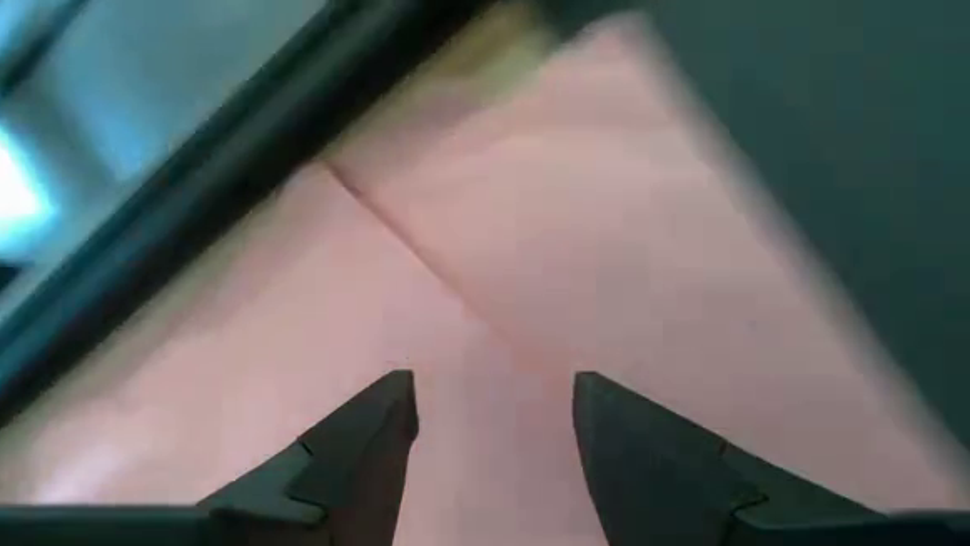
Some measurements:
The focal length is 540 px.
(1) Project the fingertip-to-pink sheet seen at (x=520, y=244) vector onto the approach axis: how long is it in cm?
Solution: 2.9
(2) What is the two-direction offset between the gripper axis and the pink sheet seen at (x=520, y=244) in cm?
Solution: right 0.9 / up 2.5
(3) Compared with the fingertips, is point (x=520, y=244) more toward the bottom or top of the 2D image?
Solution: top
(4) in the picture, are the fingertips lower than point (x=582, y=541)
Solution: no
